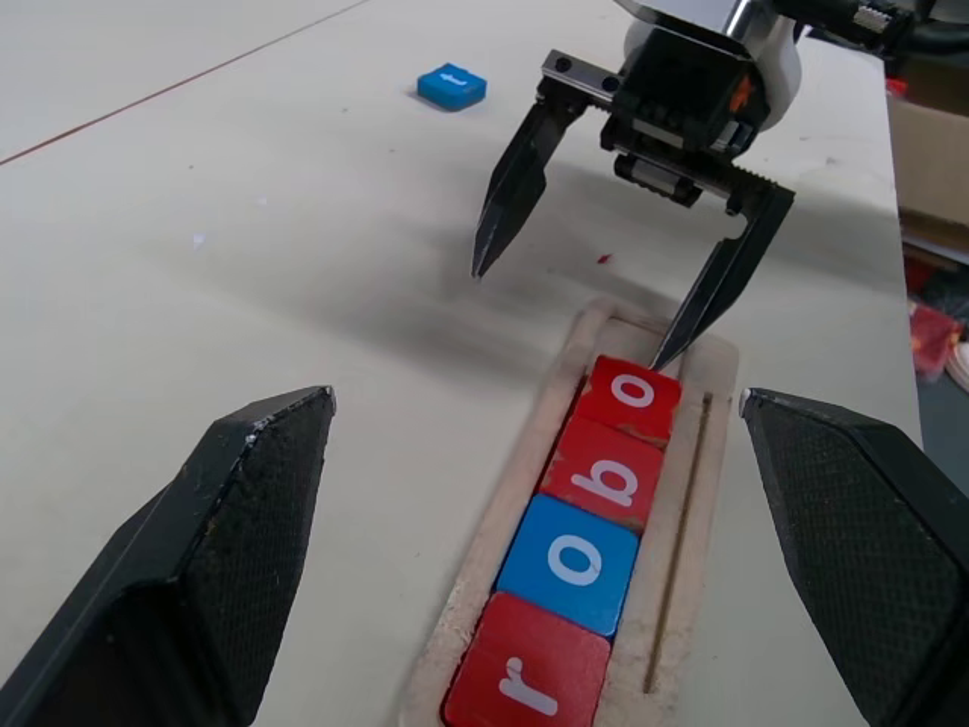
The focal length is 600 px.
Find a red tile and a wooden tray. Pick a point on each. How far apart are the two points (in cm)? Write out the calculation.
Red tile: pixel (603, 470), depth ≈ 18.0 cm
Wooden tray: pixel (651, 647), depth ≈ 14.9 cm
Offset in the image plane ≈ 4.0 cm
Depth offset = 18.0 − 14.9 = 3.1 cm
Total distance = √(offset in the image plane² + depth offset²) = √(4.0² + 3.1²) = 5.1 cm
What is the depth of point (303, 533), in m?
0.09
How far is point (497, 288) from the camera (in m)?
0.24
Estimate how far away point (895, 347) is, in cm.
24.6
